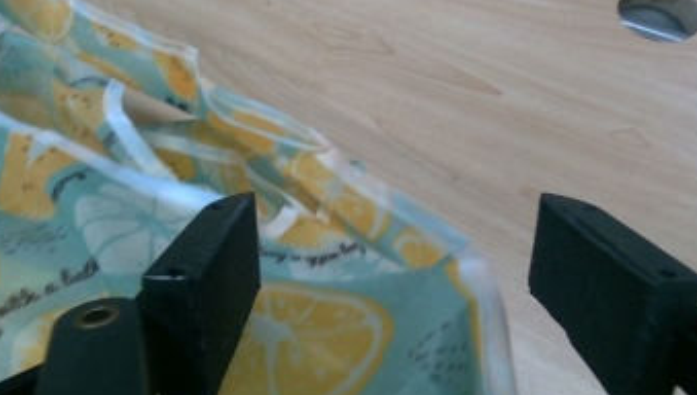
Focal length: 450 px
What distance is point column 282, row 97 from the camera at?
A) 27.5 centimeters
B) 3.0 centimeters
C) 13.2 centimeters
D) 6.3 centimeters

A

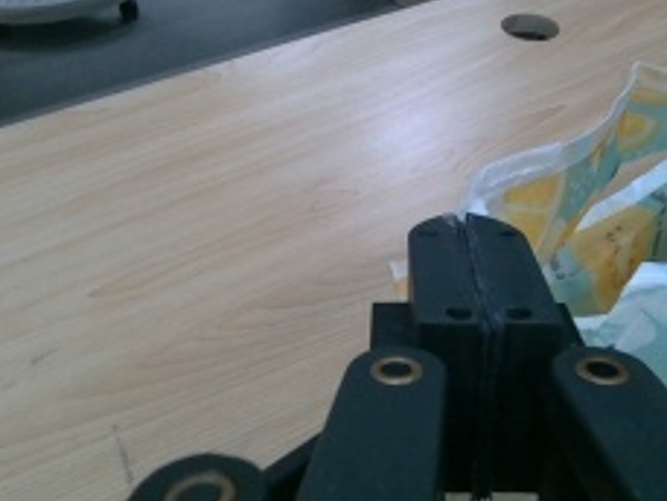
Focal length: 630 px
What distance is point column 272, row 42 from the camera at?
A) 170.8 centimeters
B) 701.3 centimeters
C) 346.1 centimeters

A

